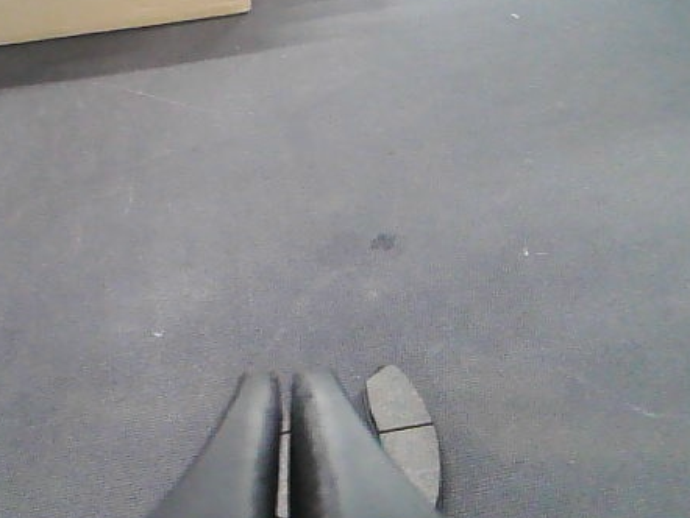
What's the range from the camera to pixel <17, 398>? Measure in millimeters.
Depth: 499 millimeters.
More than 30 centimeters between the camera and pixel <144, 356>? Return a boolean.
True
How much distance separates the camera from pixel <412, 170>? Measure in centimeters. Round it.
About 67 centimeters from the camera.
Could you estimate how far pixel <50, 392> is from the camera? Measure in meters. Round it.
It's 0.50 meters away.
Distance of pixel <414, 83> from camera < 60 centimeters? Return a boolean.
False
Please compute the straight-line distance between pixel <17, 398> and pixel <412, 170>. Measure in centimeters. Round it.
Estimated: 36 centimeters.
